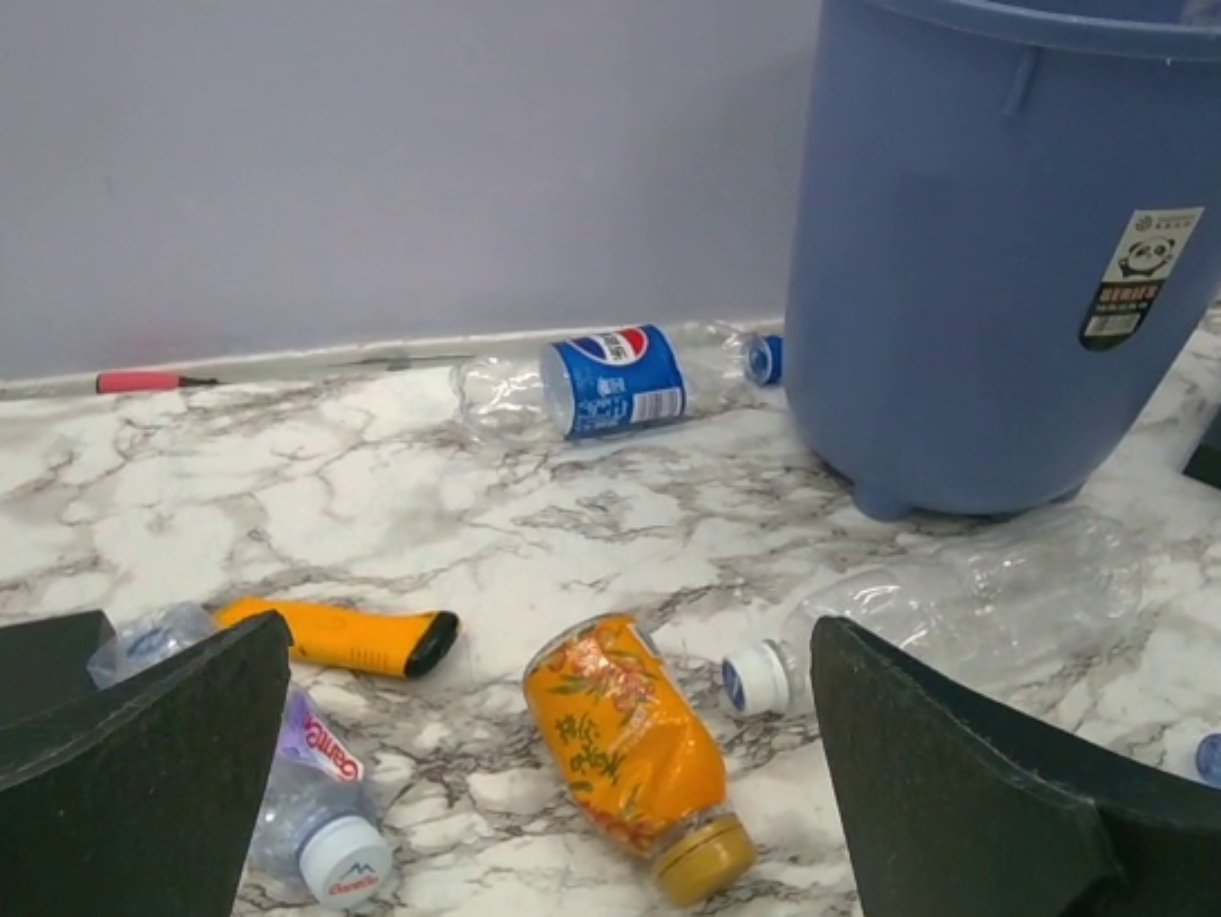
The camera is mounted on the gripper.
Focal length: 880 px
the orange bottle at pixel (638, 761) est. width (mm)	59
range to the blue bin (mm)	341
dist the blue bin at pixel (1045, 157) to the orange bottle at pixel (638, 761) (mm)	288
